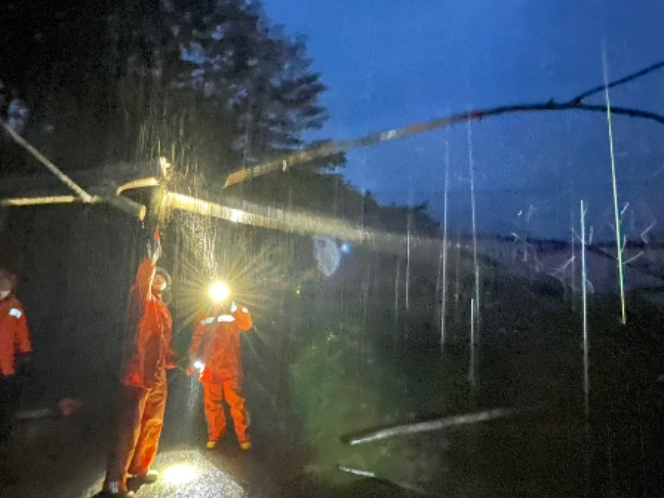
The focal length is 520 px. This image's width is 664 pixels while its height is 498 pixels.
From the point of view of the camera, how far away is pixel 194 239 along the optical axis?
1286 centimetres

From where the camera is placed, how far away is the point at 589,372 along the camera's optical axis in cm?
849

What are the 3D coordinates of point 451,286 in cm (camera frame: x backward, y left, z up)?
(-1222, -269, -85)

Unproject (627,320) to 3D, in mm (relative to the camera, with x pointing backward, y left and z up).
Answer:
(-8548, -4534, -1097)

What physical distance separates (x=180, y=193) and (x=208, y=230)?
6844 millimetres

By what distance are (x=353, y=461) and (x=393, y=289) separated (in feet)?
28.2

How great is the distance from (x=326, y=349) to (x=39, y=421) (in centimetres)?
615

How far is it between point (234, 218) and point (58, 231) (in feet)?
16.8

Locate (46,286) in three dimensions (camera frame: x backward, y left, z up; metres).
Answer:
(-11.02, 6.39, -0.85)

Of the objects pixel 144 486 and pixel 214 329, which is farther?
pixel 214 329

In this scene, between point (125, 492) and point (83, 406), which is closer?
point (125, 492)

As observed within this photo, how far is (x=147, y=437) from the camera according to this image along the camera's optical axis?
4.93m

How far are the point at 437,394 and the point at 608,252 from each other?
11.7 ft

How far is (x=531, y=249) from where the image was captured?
8893 millimetres

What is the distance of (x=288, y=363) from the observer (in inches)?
443

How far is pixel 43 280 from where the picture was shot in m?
10.9

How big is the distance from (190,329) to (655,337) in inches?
378

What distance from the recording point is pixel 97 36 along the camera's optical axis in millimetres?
7572

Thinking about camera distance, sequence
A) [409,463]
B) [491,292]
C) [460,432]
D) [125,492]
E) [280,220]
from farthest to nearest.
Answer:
[491,292] → [280,220] → [460,432] → [409,463] → [125,492]

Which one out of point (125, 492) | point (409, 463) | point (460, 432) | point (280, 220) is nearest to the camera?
point (125, 492)

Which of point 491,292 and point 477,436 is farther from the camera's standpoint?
point 491,292

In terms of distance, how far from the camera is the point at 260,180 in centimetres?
1111

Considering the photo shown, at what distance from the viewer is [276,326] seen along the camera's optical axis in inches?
535
